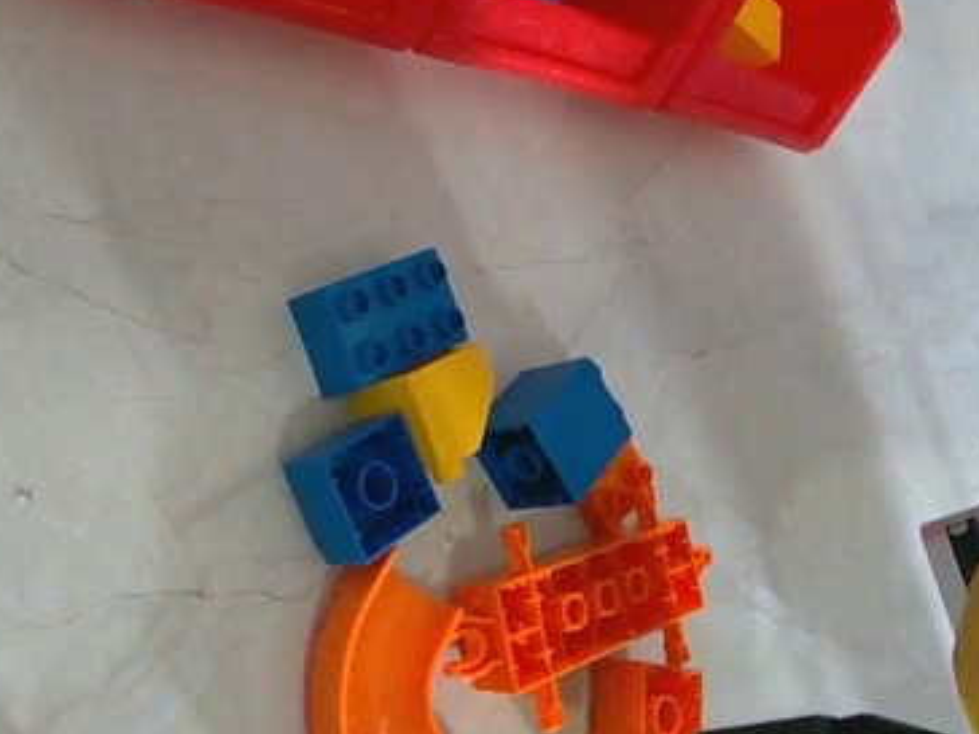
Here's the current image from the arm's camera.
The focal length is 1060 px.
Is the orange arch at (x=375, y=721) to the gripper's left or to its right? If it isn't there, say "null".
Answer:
left
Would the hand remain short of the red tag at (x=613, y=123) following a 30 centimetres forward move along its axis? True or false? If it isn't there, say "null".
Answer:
null
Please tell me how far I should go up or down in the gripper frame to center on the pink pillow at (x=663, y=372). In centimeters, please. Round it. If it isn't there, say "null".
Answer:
null
